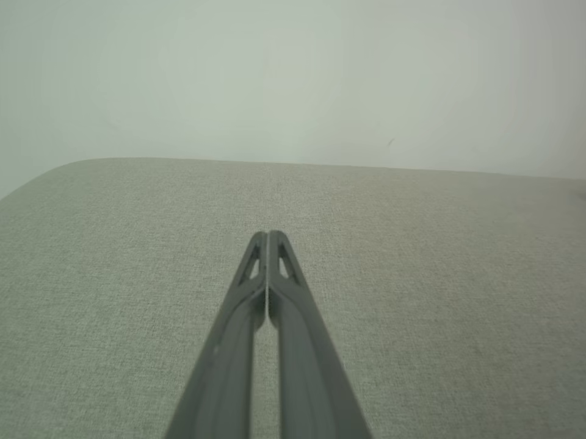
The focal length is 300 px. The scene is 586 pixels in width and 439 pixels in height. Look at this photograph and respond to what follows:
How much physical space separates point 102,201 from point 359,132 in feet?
1.62

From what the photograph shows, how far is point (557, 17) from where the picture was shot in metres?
0.55

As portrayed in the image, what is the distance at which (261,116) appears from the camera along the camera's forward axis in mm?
593

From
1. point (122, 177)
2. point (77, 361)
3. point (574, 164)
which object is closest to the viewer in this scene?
point (77, 361)

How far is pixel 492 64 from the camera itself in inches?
23.14

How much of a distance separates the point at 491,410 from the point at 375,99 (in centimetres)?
55.0

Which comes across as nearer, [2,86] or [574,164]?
[2,86]

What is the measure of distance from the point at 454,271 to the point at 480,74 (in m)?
0.50

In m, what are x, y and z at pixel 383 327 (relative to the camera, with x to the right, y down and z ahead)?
(0.064, 0.077, 0.214)

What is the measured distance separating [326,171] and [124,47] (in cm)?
42.9

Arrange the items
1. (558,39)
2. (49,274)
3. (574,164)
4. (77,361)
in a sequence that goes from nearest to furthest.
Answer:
(77,361), (49,274), (558,39), (574,164)

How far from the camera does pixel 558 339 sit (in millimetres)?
222

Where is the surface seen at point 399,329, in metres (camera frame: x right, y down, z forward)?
(0.076, 0.079, 0.215)

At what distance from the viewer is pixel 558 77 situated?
1.997 ft

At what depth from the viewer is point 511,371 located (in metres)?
0.20

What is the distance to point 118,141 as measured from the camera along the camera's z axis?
1.917 ft

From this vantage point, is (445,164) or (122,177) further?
(445,164)

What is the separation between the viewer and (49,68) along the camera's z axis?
0.51 metres

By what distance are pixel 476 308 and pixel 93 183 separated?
44.1 cm

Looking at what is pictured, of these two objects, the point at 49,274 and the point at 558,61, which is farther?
the point at 558,61

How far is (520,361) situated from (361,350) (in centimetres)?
10.9

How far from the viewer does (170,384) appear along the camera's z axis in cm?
16.8

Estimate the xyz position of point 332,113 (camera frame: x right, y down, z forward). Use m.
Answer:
(0.078, -0.210, 0.605)
